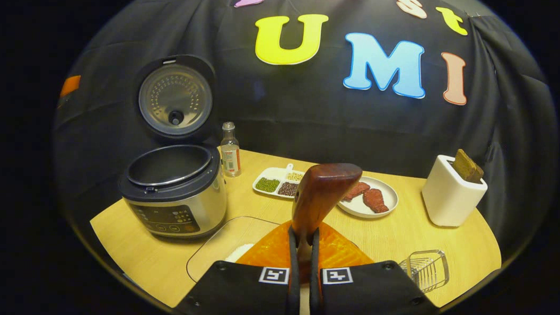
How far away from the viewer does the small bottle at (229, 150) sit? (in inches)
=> The depth is 19.6 in.
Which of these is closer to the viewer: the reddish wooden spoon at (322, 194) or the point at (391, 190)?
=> the reddish wooden spoon at (322, 194)
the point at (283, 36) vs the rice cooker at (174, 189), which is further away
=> My answer is the point at (283, 36).
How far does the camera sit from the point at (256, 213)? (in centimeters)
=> That's 38.4 cm.
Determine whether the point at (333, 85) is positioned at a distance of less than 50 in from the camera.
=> Yes.
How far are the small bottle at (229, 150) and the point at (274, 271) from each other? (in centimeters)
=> I'd say 46.3 cm.
